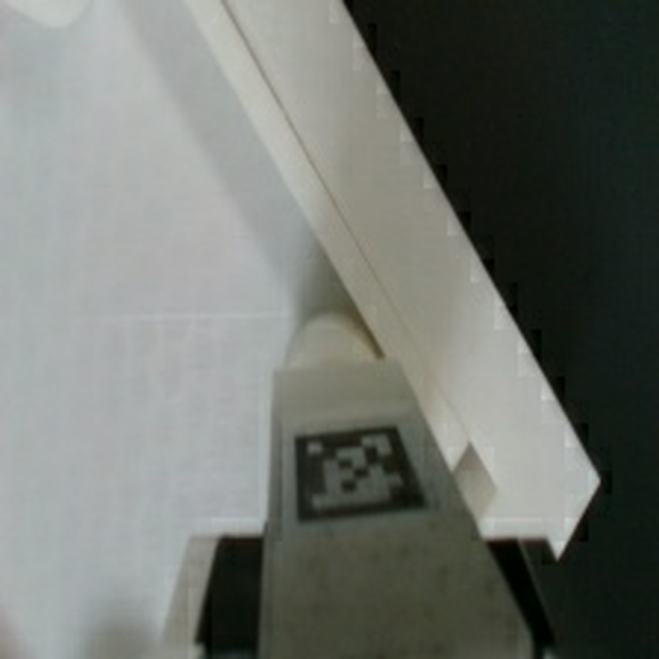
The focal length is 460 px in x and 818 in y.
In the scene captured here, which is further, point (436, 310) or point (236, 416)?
point (236, 416)

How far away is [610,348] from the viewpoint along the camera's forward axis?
147mm

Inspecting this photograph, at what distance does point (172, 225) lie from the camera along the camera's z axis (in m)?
0.139

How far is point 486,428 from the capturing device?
0.393 feet

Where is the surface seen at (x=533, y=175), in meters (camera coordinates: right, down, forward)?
(0.061, -0.026, 0.142)

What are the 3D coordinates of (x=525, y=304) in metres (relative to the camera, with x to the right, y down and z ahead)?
(0.059, -0.003, 0.145)

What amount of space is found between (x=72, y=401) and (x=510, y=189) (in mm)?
139

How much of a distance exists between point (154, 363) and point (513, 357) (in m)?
0.103

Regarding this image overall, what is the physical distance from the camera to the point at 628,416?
149 mm

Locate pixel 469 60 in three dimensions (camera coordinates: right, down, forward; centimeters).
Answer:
(4.0, -4.4, 13.8)

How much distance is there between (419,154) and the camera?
0.370 ft

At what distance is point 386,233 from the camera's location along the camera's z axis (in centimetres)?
11.5

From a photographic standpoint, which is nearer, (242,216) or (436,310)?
(436,310)

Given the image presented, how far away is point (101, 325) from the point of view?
0.465ft

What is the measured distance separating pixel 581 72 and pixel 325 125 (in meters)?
0.082

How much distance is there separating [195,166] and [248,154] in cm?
1.6

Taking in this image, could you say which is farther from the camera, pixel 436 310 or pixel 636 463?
pixel 636 463

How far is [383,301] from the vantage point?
11.6cm

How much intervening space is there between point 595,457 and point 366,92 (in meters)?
0.101

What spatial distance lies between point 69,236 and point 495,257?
12.9cm

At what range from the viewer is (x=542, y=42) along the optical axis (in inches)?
5.45
